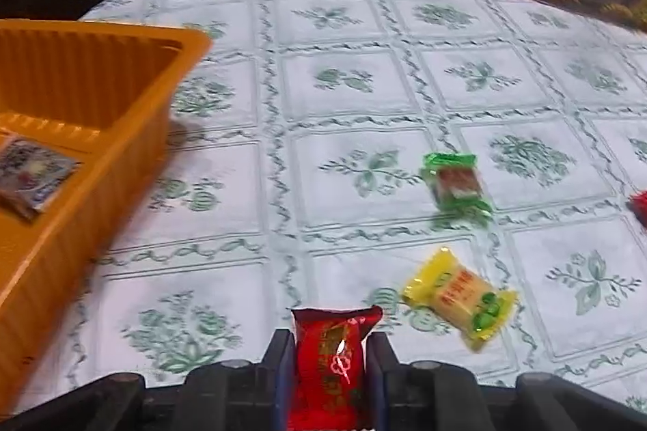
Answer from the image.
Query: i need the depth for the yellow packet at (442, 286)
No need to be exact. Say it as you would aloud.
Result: Twenty-two centimetres.
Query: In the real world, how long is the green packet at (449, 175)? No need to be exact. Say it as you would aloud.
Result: Four centimetres.
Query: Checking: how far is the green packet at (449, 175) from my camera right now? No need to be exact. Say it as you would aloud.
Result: Twenty-six centimetres.
